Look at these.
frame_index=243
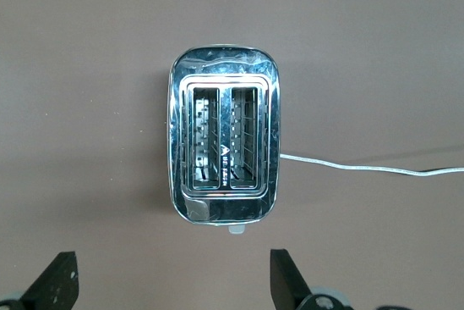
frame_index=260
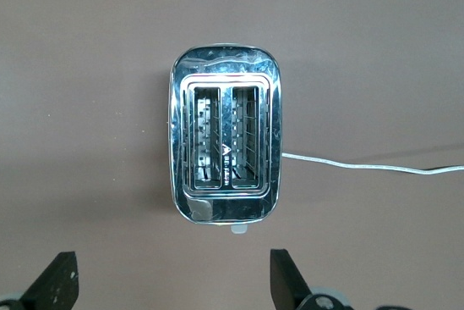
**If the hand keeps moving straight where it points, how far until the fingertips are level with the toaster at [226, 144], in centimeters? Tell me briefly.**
Close to 28.9 centimeters.

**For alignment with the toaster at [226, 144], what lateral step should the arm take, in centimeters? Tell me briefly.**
Maybe 5.7 centimeters right.

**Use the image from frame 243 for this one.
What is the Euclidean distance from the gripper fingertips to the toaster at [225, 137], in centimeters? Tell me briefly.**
About 30.2 centimeters from the toaster at [225, 137].

